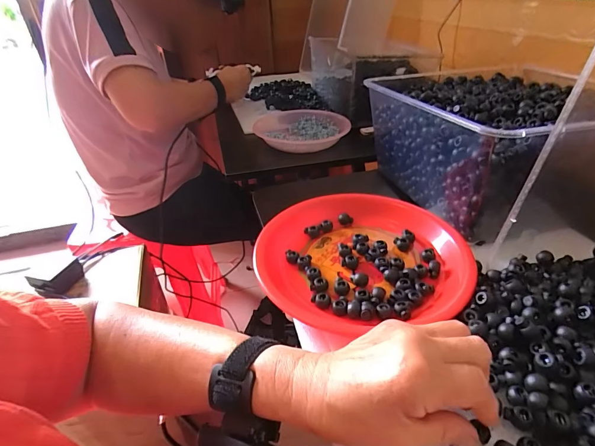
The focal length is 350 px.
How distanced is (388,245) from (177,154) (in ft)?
1.98

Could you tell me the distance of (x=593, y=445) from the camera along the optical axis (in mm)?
221

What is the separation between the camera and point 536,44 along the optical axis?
0.62 meters

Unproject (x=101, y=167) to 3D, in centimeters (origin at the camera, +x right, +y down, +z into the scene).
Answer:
(-44.2, -12.5, 81.4)

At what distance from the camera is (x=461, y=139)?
1.248 feet

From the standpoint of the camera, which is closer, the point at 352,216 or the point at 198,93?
the point at 352,216

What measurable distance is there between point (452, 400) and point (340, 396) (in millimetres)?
65

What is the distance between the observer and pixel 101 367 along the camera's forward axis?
29.1 cm

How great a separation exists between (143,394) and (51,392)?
0.06 meters

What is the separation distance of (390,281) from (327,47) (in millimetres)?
876

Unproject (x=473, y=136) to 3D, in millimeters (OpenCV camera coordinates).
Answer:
(192, -93, 378)

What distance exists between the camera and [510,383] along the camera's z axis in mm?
269

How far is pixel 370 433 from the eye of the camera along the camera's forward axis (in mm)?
211

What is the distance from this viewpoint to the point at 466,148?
37.7 cm

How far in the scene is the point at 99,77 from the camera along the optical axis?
62.3cm

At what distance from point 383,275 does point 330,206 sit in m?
0.14

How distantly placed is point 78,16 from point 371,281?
666mm

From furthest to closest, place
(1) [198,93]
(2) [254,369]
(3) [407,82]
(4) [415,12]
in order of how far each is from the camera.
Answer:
(4) [415,12], (1) [198,93], (3) [407,82], (2) [254,369]

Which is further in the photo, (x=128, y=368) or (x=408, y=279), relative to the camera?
(x=408, y=279)

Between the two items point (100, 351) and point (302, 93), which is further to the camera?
point (302, 93)

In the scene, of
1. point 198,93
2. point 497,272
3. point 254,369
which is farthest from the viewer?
point 198,93

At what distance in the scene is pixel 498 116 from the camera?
0.42m

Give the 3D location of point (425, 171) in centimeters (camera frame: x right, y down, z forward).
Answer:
(17.0, -6.9, 46.6)
